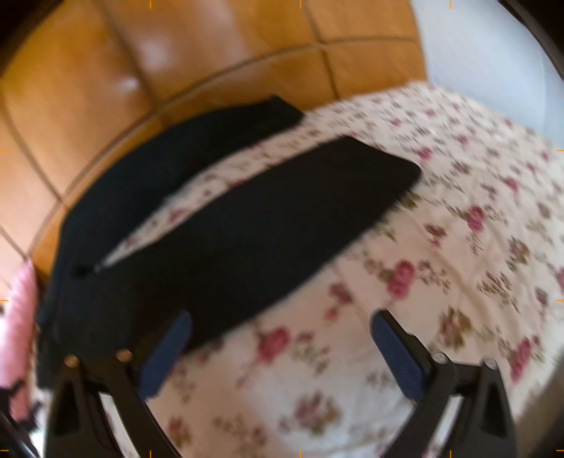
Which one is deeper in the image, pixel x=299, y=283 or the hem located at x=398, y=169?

the hem located at x=398, y=169

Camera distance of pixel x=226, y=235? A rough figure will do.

21 cm

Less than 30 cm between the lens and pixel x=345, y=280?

yes

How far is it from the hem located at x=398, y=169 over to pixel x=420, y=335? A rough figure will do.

16 cm

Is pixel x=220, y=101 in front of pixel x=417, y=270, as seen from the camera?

no

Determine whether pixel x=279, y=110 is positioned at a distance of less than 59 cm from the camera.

yes

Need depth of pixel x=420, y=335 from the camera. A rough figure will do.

11 cm

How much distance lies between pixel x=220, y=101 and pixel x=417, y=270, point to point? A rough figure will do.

46 cm

